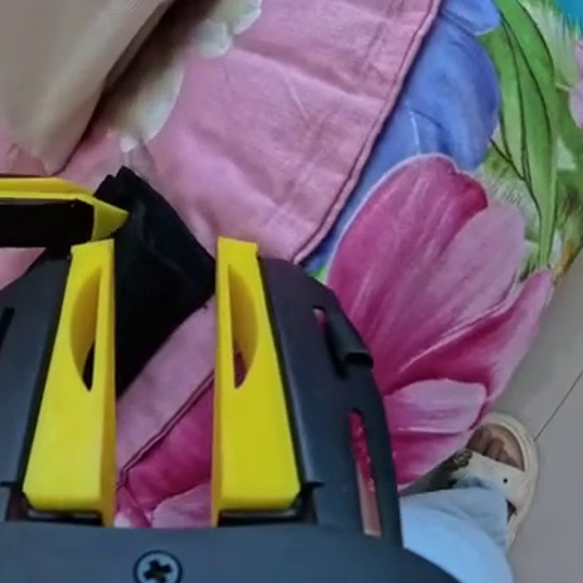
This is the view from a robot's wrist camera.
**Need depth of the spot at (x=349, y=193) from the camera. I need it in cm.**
17.4 centimetres

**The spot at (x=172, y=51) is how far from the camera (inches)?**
10.2 inches

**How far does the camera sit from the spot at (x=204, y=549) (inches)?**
2.0 inches

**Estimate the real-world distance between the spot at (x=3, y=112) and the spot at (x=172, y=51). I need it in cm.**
17.0 centimetres

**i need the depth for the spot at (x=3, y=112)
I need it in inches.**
11.1 inches

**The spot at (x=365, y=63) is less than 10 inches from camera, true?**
yes

